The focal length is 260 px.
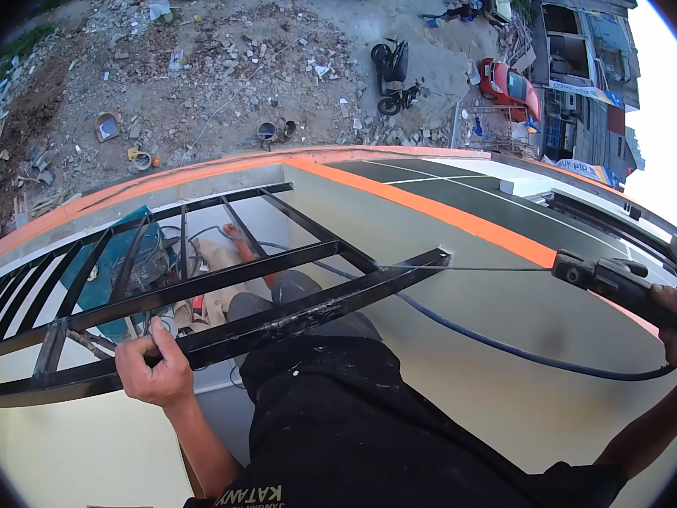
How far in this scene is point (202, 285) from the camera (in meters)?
0.43

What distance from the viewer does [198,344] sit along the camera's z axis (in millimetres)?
271

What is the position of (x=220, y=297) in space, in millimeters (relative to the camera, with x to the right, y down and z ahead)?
(-537, 198, 1091)

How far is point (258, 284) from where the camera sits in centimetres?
119.0

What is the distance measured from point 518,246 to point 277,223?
1.13 m

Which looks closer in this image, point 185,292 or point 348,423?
point 348,423

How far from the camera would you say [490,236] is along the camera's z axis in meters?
0.40

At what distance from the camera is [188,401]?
0.24 metres

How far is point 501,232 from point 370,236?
0.30 m

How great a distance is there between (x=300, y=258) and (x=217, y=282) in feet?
0.54

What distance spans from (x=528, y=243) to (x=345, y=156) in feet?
5.16

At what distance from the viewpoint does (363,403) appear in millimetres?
304

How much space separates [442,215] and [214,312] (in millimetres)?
996

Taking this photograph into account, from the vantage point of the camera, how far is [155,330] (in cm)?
21.8

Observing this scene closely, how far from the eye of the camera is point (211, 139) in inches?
149.42

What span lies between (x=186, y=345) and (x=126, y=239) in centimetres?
95.9

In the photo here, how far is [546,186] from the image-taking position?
1524mm

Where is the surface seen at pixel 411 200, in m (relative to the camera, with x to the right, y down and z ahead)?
(0.165, -0.122, 0.564)

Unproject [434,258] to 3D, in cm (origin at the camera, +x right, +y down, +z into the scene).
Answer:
(17.8, 0.8, 46.0)
